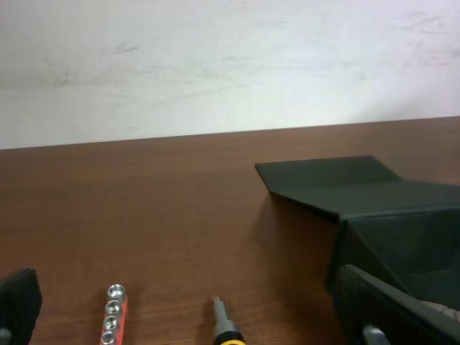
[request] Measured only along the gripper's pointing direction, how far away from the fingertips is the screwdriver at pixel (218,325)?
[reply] around 9.9 centimeters
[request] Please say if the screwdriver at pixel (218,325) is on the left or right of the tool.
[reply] right
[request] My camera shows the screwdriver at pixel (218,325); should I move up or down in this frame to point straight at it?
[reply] down
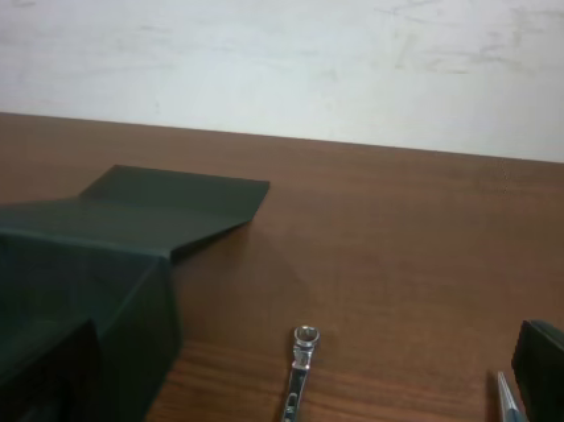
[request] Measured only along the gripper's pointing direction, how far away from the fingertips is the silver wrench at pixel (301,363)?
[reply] around 14.6 centimeters
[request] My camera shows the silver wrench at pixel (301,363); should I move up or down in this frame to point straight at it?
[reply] down
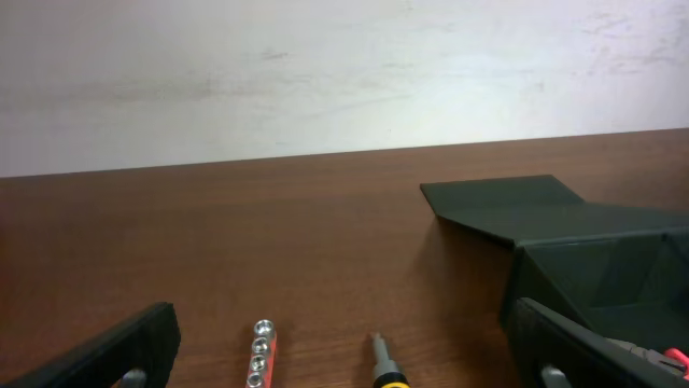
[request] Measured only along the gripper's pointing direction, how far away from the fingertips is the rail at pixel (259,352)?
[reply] around 10.6 centimeters
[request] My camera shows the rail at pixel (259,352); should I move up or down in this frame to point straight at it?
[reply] down
